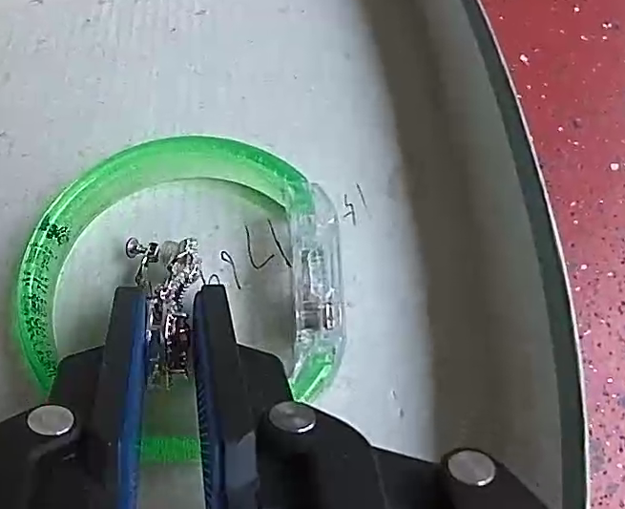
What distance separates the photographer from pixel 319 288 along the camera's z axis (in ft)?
0.402

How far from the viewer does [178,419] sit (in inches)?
4.58

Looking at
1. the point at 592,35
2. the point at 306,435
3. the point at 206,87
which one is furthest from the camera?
the point at 592,35

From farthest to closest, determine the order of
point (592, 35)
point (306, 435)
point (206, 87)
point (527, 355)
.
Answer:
point (592, 35), point (206, 87), point (527, 355), point (306, 435)

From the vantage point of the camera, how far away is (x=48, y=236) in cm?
12.6

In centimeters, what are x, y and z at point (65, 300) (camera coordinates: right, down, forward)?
(-5.8, 1.2, 13.1)

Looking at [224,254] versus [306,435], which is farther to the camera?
[224,254]

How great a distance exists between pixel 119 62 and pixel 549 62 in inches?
5.46

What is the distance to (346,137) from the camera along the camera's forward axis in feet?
0.512

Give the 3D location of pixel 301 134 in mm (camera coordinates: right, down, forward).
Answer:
(-3, -32, 156)

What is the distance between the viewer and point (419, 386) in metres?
0.131

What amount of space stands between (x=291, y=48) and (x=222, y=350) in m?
0.107

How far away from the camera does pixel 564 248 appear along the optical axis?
0.496 feet

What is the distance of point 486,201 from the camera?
0.450 feet

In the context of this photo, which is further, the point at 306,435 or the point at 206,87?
the point at 206,87

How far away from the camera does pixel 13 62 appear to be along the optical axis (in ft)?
0.528

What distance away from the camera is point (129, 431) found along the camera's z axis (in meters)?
0.075

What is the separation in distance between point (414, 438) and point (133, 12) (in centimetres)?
15.0

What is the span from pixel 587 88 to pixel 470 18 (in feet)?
0.203

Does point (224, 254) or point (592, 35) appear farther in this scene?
point (592, 35)

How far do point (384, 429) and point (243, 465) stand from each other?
6.0 centimetres

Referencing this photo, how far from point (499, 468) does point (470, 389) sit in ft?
0.189

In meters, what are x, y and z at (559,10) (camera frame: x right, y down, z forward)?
(0.094, -0.081, 0.186)
